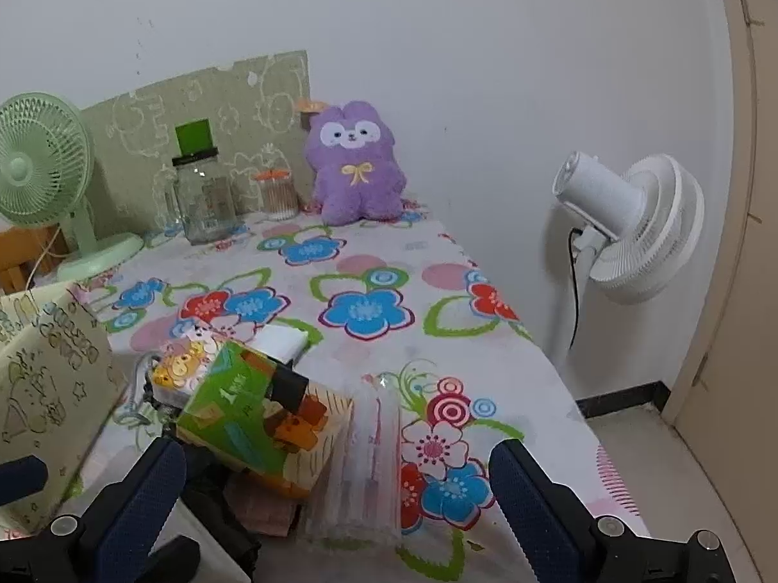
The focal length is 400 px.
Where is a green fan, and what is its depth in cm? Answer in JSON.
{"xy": [35, 150], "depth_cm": 38.5}
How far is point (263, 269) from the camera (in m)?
0.444
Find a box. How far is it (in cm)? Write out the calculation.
Location: (270, 421)
Opposite edges: (201, 384), (330, 454)
Span in the image = √((330 - 201)² + (454 - 384)²) = 147 px
Actual span ≈ 6.9 cm
Distance from the camera = focal length · actual span / span in the image = 400 · 6.9 / 147 = 18.8 cm
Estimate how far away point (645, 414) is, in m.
1.003
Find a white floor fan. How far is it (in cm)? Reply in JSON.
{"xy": [644, 216], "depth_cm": 46.9}
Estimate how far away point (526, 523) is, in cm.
8.5
